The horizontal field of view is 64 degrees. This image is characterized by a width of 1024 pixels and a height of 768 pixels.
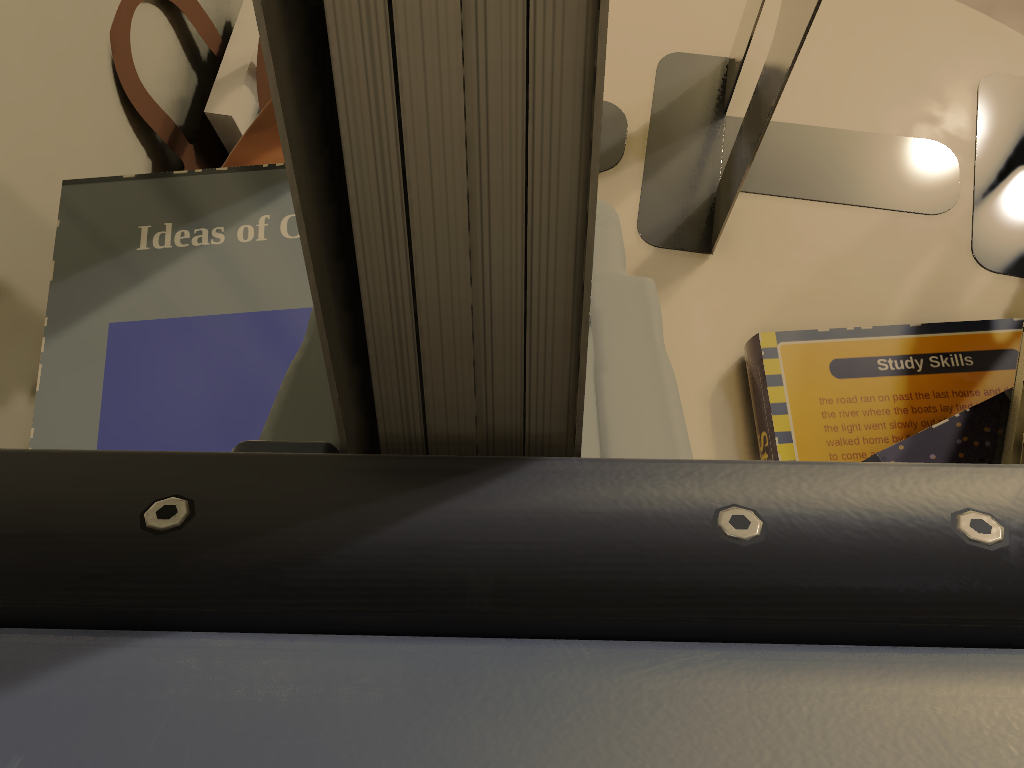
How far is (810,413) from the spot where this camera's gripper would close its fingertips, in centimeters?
27.9

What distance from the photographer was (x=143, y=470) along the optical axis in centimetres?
7.8

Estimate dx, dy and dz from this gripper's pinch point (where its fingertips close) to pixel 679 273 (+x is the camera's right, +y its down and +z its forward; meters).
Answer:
(0.095, -0.033, 0.291)

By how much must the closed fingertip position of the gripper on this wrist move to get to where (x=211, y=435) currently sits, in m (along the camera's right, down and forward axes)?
(-0.131, 0.050, 0.207)

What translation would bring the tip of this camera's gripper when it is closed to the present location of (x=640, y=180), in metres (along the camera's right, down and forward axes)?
(0.076, -0.089, 0.311)

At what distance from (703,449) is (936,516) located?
13.90 inches

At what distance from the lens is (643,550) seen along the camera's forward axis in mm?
70

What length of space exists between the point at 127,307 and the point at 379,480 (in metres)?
0.360

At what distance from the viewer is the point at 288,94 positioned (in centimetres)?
6.3

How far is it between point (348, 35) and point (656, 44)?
1.605ft

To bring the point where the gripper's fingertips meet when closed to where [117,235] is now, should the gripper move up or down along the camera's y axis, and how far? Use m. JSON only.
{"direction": "up", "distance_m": 0.045}

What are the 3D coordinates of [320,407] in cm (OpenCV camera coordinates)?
(-2.4, 0.3, 10.4)

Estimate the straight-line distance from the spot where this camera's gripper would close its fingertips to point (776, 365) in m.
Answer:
0.277

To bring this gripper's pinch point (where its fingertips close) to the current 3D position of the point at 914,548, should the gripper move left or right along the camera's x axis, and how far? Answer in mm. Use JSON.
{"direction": "right", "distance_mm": 37}

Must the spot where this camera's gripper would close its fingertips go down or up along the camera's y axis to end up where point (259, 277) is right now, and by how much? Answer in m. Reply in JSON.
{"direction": "up", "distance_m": 0.023}

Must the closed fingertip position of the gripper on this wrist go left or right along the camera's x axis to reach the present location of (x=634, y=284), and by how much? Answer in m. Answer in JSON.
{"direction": "right", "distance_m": 0.022}

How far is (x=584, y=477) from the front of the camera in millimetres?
77

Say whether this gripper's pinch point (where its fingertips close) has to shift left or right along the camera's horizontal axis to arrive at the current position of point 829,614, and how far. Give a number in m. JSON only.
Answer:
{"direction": "right", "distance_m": 0.028}

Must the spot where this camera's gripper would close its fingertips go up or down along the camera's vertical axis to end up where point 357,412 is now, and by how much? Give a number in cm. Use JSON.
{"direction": "down", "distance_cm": 3.0}

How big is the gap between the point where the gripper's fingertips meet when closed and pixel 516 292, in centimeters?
8.9
